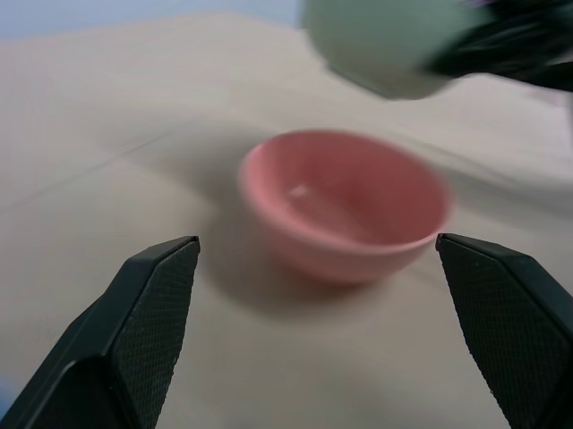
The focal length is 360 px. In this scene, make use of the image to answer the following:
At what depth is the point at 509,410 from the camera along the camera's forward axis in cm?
7.0

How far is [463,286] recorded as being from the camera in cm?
8.9

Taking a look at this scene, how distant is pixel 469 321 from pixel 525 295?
2.2 centimetres

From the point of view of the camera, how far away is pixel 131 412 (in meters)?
0.06

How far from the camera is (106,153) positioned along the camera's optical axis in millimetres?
348

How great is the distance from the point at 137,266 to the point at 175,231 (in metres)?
0.20

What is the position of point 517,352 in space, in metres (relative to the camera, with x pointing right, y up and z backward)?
(0.045, -0.027, -0.067)

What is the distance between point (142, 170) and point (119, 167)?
23mm

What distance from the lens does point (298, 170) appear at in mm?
282

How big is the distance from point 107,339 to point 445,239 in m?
0.09

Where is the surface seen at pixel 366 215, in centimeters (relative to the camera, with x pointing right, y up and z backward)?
(6.2, 0.0, -27.3)

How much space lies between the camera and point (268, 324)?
8.22 inches

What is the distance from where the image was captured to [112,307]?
63 mm

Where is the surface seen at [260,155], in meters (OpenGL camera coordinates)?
(-0.018, 0.044, -0.256)

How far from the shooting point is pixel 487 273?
0.08 m

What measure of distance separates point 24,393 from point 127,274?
0.083ft

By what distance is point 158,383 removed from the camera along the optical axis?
0.07m
